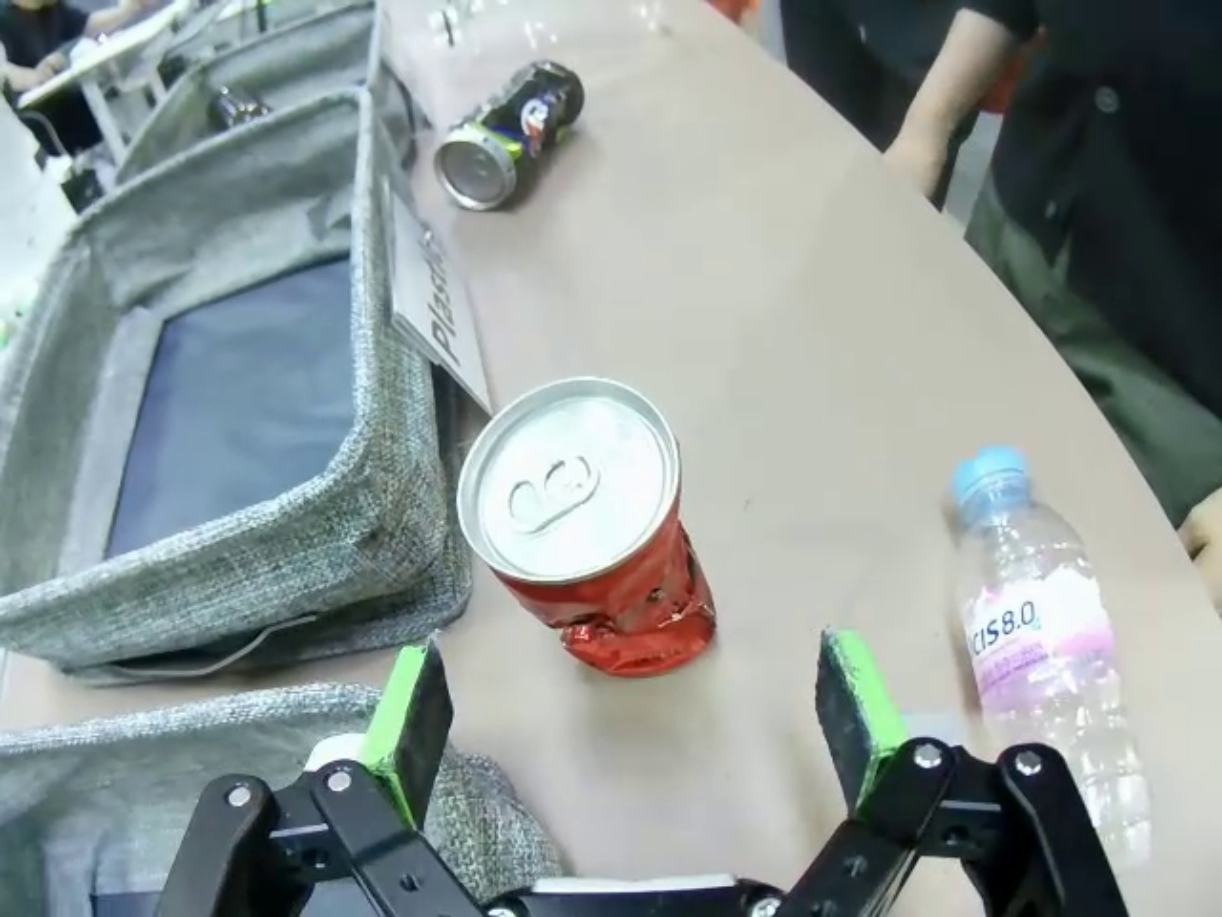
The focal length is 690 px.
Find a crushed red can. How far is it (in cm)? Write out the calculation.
Pixel: (569, 476)
Endpoints: (480, 556), (679, 511)
Size in the image = √((679 − 480)² + (556 − 511)²) = 204 px
True size ≈ 4.5 cm
Depth = focal length × true size / size in the image = 690 × 4.5 / 204 = 15.2 cm
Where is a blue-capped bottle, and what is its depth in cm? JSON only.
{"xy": [1037, 625], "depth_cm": 19.2}
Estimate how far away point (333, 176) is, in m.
0.372
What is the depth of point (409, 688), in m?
0.125
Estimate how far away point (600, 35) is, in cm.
62.3
